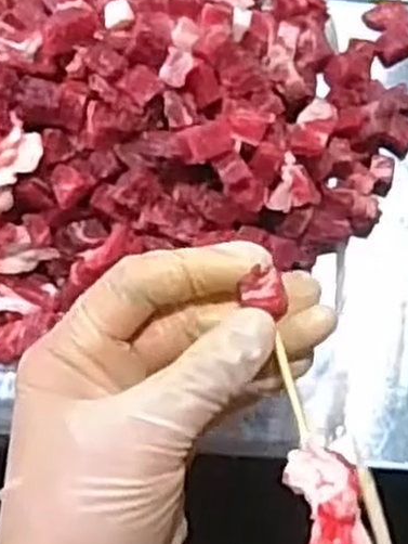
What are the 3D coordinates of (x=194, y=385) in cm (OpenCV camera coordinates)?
(-0.3, 3.2, 25.3)

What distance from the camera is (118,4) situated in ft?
1.148

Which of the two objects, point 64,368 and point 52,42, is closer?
point 64,368

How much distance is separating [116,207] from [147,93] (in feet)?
0.162

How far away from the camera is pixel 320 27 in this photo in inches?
15.63

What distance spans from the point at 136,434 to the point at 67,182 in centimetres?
12.6

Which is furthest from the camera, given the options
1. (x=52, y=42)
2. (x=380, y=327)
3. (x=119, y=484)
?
(x=380, y=327)

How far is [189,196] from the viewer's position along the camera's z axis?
34.3 cm

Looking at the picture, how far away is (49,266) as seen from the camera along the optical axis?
0.364 meters

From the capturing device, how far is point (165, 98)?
13.18 inches

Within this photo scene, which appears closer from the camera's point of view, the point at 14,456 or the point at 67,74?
the point at 14,456

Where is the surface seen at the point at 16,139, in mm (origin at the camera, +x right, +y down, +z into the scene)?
(-75, -53, 335)

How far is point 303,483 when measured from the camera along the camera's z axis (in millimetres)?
265

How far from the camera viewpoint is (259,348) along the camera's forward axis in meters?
0.261

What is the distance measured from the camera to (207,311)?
0.281 metres

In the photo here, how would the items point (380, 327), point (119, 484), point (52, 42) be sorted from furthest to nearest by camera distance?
1. point (380, 327)
2. point (52, 42)
3. point (119, 484)

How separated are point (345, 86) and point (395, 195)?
0.186 ft

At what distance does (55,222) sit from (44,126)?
0.133ft

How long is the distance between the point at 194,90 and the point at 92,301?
0.112m

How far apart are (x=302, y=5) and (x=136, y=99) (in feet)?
0.373

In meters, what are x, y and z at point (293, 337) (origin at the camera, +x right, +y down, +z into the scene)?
(0.029, 0.020, 0.272)

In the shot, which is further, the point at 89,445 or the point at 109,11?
the point at 109,11

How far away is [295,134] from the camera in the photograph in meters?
0.351
